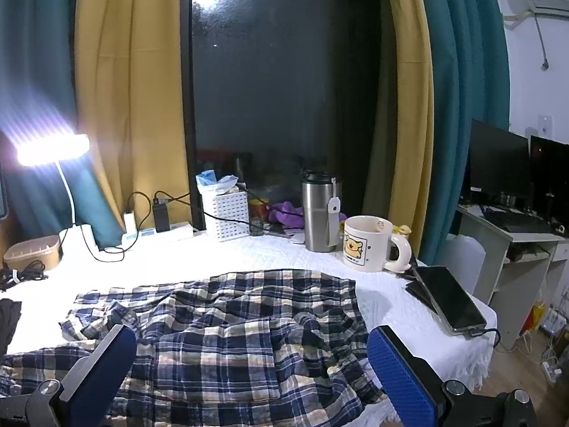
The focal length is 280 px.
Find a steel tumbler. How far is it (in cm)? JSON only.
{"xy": [317, 215], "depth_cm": 54.7}
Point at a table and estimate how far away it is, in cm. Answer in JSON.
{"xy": [174, 265], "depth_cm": 57.6}
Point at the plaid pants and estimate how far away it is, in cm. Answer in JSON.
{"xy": [227, 345], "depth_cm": 29.1}
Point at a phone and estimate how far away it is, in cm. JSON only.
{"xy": [450, 295], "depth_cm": 36.0}
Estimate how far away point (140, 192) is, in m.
0.68
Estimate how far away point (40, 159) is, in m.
0.42
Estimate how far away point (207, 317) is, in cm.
37.8
